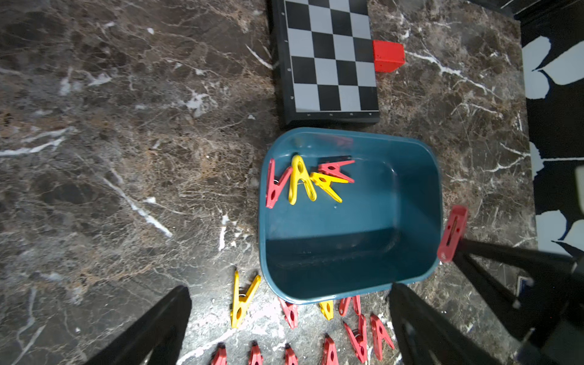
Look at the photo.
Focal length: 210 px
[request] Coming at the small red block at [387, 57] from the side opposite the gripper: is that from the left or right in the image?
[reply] Right
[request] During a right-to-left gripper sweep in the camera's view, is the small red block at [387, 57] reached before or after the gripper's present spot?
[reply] Before
